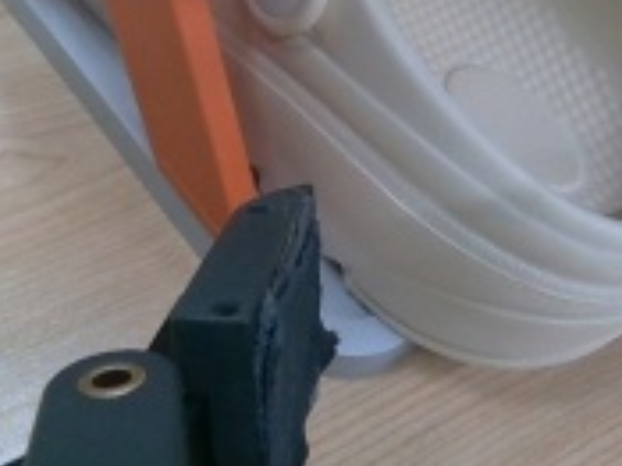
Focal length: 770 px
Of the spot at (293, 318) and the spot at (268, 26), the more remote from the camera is the spot at (268, 26).
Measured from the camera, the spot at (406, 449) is 17.3 centimetres away.
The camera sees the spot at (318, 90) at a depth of 15.6 centimetres.
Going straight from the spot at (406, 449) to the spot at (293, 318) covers 9.4 centimetres.
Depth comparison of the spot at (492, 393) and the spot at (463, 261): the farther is the spot at (492, 393).
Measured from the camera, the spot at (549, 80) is 18.1 centimetres away.
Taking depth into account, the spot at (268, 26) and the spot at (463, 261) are 6.0 centimetres apart.
